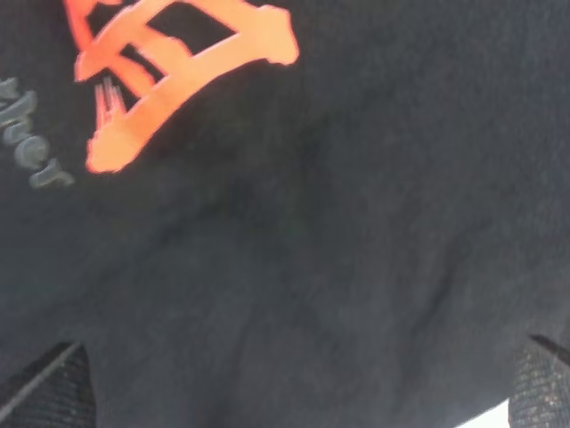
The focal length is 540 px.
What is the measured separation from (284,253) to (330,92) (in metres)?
0.045

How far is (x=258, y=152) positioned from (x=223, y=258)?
32 mm

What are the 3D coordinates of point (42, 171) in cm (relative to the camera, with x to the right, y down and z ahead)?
(-6.9, -1.3, 15.5)

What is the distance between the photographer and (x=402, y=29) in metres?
0.135

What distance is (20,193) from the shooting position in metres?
0.157

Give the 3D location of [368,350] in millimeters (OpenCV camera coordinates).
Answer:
(23, 38, 154)

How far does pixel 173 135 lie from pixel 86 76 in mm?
28

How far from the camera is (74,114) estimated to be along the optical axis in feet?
0.492

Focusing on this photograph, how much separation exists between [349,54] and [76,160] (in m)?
0.080

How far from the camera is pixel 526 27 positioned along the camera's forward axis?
0.428 feet

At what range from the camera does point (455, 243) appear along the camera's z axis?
0.144 meters

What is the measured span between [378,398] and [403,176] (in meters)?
0.064

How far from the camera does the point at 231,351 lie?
159 mm

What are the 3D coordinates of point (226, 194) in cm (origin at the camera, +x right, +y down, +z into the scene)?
(-1.7, -0.6, 14.9)

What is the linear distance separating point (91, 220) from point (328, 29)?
84mm

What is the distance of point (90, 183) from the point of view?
154 millimetres

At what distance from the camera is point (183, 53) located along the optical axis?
0.141 metres

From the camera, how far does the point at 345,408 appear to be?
0.158m
